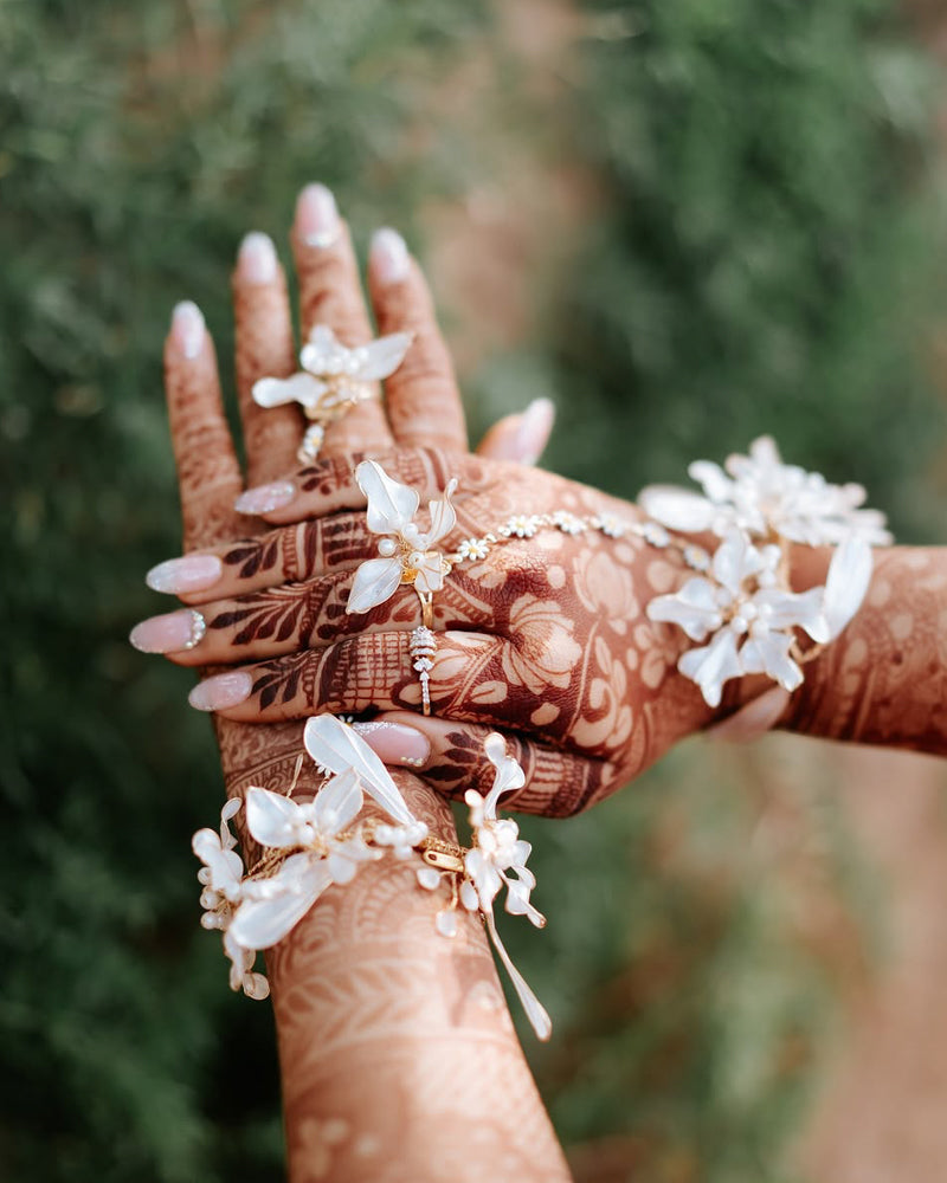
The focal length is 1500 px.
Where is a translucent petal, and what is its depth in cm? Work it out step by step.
Pixel: (522, 987)
Endpoints: (487, 913), (548, 1038)
Apparent size = sqrt((548 - 487)**2 + (1038 - 913)**2) = 139 px
Real size ~ 4.2 cm
Depth = focal length * real size / apparent size = 1500 * 4.2 / 139 = 45.3 cm
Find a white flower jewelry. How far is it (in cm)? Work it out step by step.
Pixel: (355, 842)
Endpoints: (199, 857), (529, 849)
Apparent size = sqrt((529 - 199)**2 + (857 - 849)**2) = 330 px
Real size ~ 10.0 cm
Depth = focal length * real size / apparent size = 1500 * 10.0 / 330 = 45.5 cm
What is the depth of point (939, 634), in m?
0.538
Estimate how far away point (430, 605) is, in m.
0.495
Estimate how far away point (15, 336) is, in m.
0.660
